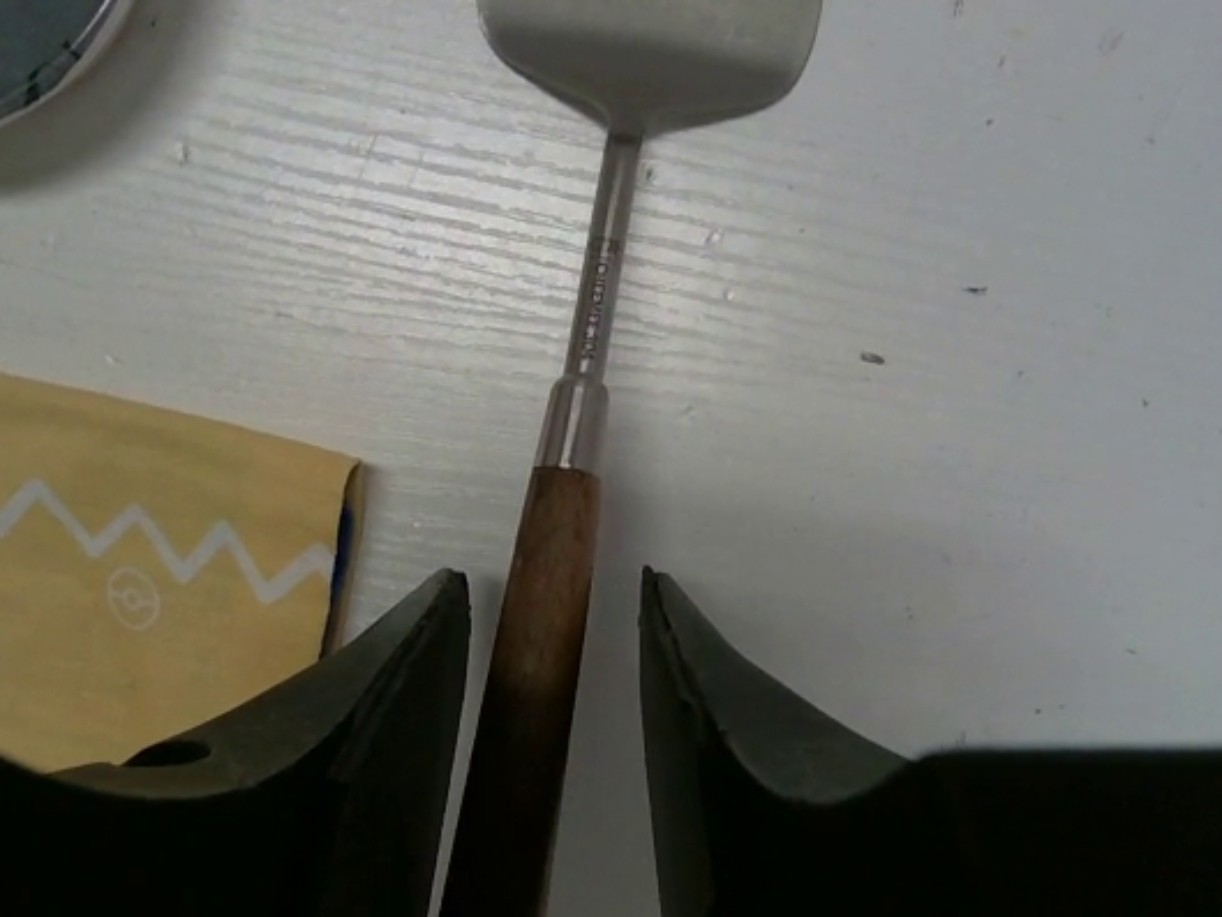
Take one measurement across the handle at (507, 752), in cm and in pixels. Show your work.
Actual size ≈ 1.2 cm
Opposite edges: (475, 746), (564, 763)
Size in the image = sqrt((564 - 475)^2 + (763 - 746)^2) = 91 px
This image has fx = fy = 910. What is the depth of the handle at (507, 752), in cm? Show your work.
Distance = focal length * actual size / size in the image = 910 * 1.2 / 91 = 12.0 cm
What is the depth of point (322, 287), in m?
0.16
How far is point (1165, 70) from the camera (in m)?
0.16
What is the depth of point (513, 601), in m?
0.13
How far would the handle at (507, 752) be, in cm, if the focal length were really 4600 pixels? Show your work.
Distance = focal length * actual size / size in the image = 4600 * 1.2 / 91 = 60.7 cm
